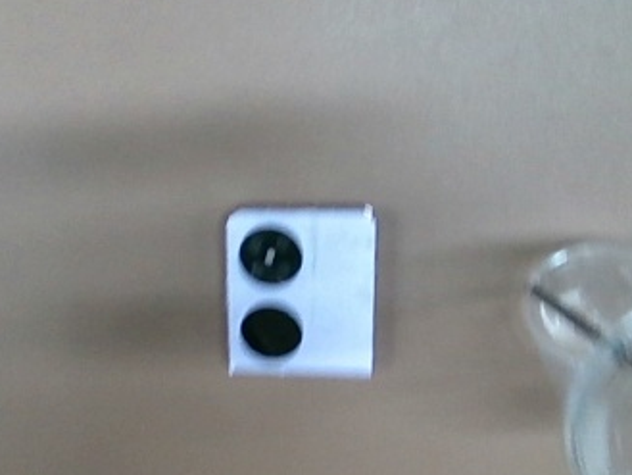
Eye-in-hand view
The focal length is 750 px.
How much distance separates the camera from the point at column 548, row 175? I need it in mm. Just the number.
376

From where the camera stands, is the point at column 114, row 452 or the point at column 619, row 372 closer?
point at column 619, row 372

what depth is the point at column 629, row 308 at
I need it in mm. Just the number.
378

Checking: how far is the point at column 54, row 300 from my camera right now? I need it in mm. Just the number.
399

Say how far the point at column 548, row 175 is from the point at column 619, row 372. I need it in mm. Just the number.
130

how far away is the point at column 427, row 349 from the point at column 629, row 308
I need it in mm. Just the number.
99

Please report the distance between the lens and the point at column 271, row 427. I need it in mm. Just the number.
411

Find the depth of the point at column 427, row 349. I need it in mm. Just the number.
398

